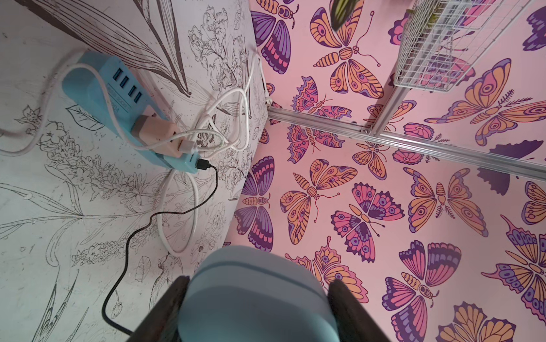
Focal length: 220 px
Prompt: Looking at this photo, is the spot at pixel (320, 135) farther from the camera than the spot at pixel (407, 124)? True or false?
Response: true

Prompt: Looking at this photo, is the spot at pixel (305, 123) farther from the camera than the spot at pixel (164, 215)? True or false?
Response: true

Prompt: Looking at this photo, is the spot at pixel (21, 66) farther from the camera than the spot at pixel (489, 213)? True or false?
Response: false

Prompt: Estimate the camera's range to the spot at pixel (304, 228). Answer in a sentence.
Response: The camera is 74.1 centimeters from the spot at pixel (304, 228).

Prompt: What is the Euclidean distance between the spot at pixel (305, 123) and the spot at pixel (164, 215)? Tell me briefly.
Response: About 63.6 centimeters apart.

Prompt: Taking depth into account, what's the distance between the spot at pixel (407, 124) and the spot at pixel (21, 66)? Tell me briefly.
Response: 85.6 centimeters or so.

